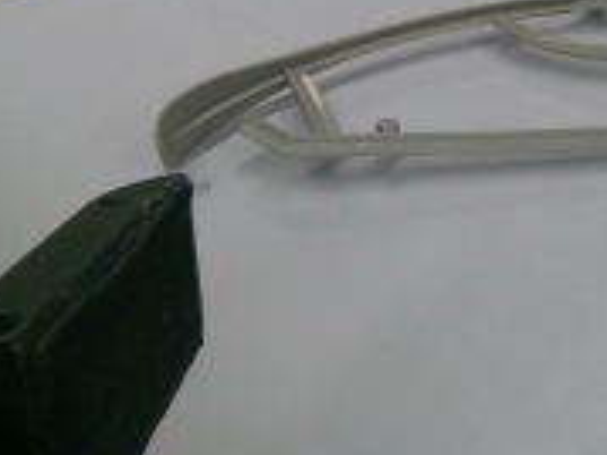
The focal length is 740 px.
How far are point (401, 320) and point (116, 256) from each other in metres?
0.19

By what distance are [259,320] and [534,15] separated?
0.21 m

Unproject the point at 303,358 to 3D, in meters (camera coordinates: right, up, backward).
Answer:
(0.001, -0.044, -0.258)

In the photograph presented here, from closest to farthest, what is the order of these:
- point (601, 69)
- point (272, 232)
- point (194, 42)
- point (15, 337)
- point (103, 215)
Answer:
1. point (15, 337)
2. point (103, 215)
3. point (272, 232)
4. point (601, 69)
5. point (194, 42)

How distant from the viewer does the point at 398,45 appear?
0.36 meters

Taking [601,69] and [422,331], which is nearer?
[422,331]

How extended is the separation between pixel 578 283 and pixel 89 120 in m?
0.23

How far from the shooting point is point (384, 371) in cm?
25.0

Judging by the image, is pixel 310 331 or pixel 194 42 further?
pixel 194 42

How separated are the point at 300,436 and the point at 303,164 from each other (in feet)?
0.39

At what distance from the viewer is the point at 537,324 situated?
0.828 feet

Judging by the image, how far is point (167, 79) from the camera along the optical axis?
1.183 feet

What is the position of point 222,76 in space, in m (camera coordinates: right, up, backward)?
(-0.036, 0.070, -0.343)

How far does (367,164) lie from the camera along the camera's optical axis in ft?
1.02

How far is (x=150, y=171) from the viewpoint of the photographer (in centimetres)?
32.4

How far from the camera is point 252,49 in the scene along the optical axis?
369 millimetres

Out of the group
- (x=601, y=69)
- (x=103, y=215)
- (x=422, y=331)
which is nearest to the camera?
(x=103, y=215)

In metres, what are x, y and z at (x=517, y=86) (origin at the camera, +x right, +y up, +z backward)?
(0.100, 0.066, -0.331)

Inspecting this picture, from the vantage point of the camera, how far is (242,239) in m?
0.29

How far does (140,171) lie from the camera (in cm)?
32.5

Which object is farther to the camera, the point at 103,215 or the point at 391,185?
the point at 391,185

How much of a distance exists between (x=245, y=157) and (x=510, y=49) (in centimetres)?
14.0

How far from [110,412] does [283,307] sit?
192 mm
